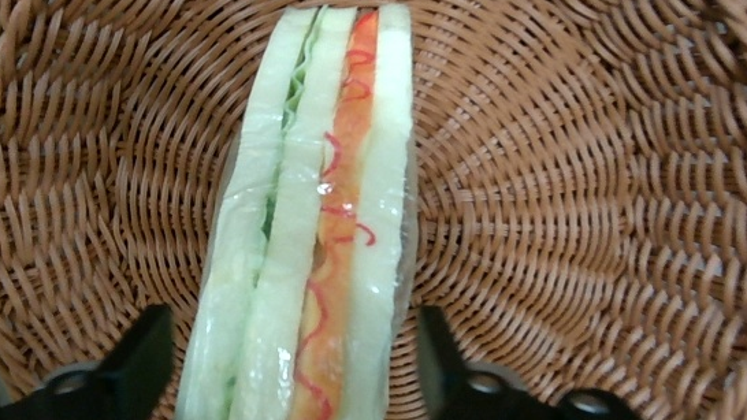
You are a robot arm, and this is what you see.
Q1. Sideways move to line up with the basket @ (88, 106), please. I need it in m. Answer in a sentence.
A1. Centering the tool tip on the basket @ (88, 106) calls for a sideways translation of 0.086 m left.

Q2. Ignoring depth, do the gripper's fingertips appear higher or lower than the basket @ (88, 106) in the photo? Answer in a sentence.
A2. The gripper's fingertips are lower in the photo.

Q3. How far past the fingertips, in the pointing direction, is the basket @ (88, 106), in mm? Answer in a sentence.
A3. Along where the gripper points, the separation between its tips and the basket @ (88, 106) is 58 mm.

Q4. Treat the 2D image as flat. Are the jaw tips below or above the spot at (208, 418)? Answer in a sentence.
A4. In the 2D image, the jaw tips are above the spot at (208, 418).

